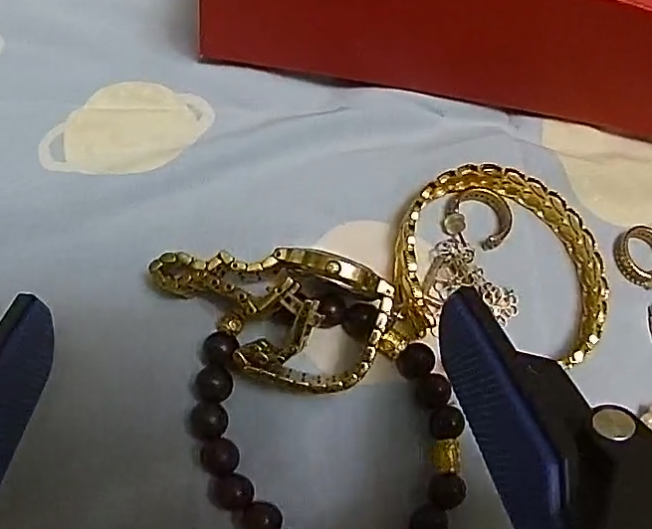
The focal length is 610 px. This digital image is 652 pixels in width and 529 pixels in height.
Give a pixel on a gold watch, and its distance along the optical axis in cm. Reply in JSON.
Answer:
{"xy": [326, 271], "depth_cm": 12.9}

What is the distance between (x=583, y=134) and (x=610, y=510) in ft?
0.451

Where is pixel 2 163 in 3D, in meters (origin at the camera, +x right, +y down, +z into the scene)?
(-0.082, -0.024, 0.141)

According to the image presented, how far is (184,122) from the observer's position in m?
0.156

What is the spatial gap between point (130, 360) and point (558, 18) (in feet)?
0.428

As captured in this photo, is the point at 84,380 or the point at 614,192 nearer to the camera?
the point at 84,380

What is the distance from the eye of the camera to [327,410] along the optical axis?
13.3cm

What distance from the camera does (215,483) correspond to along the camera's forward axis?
121 millimetres

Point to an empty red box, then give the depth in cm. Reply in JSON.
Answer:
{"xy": [495, 33], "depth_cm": 14.6}

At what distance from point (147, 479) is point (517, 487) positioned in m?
0.073

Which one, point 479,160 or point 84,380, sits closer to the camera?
point 84,380

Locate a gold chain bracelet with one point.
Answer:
(574,242)

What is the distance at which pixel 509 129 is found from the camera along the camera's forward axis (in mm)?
172

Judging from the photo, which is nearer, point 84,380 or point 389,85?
point 84,380

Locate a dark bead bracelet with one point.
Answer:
(239, 488)

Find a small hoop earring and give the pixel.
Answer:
(643, 257)

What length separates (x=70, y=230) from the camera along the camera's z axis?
13.8 cm

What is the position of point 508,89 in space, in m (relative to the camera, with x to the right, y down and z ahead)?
(0.053, -0.047, 0.165)

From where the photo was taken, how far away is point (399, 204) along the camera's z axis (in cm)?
15.6

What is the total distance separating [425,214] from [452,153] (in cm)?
2.1

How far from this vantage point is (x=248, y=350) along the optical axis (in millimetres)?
133

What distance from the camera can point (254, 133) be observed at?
158mm
